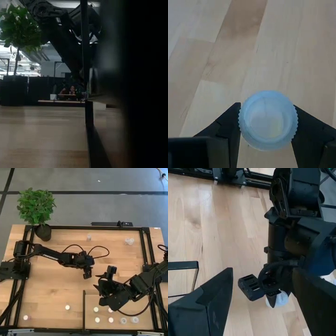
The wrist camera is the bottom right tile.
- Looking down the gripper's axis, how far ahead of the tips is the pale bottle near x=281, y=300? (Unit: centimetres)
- Something like 18.9 centimetres.
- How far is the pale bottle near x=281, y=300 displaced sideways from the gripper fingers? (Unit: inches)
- My estimate is 2.7 inches right.
